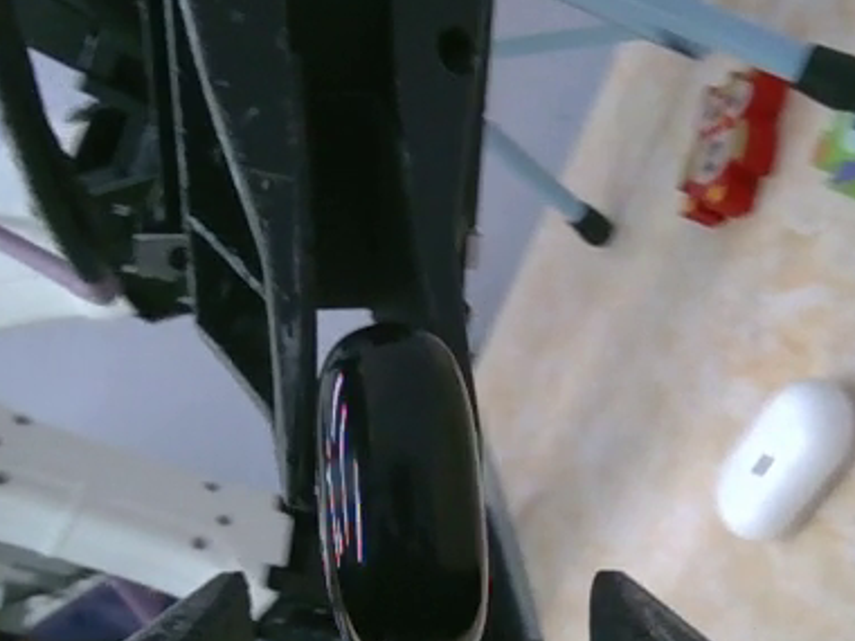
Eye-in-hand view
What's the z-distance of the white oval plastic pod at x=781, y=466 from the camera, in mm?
347 millimeters
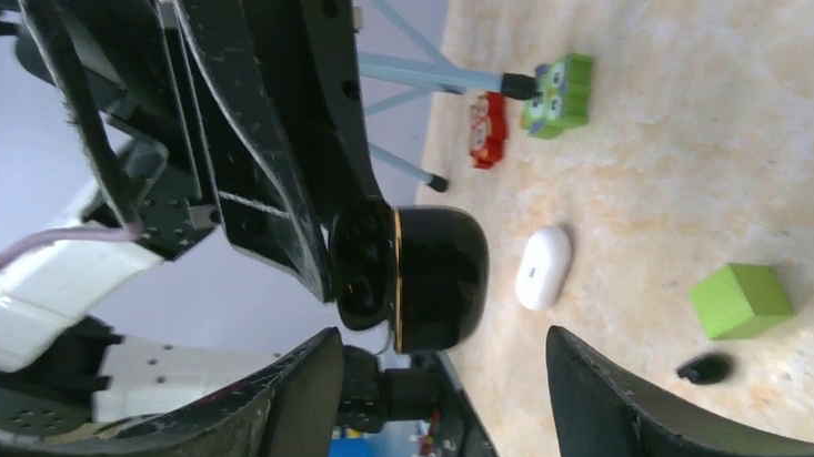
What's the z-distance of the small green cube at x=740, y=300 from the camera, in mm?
194 millimeters
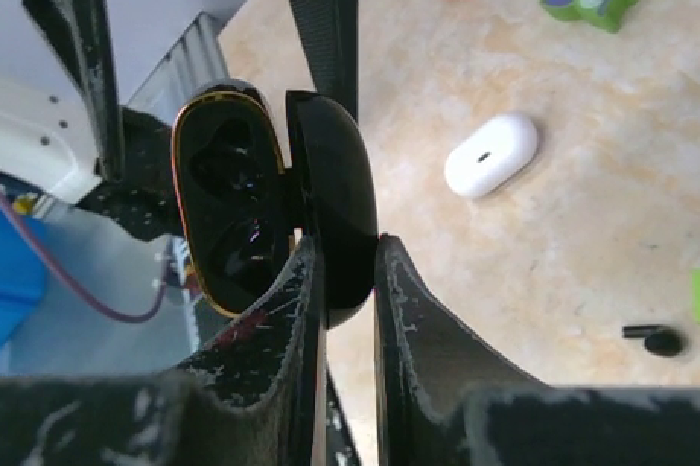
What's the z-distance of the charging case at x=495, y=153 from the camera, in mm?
413 millimeters
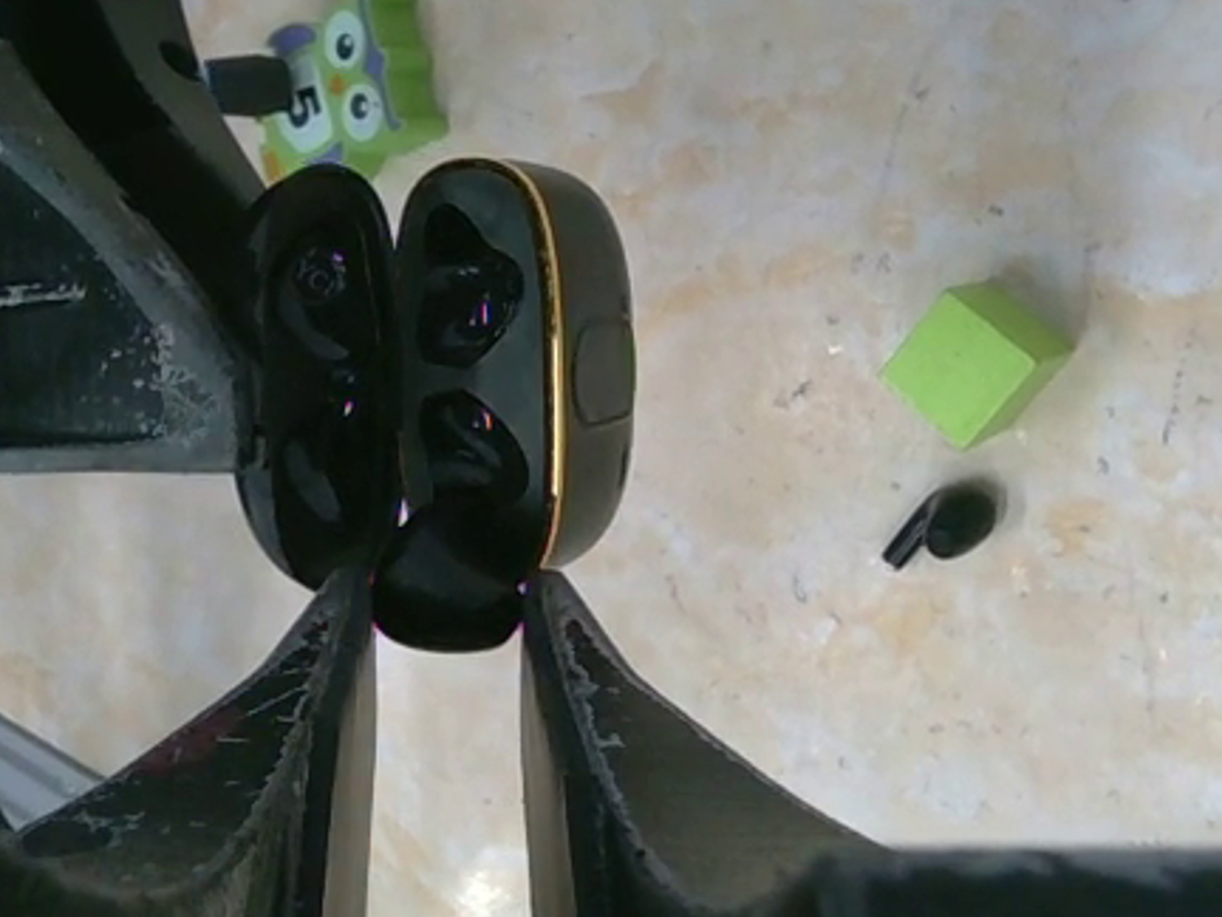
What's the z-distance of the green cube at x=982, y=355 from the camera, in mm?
255 millimeters
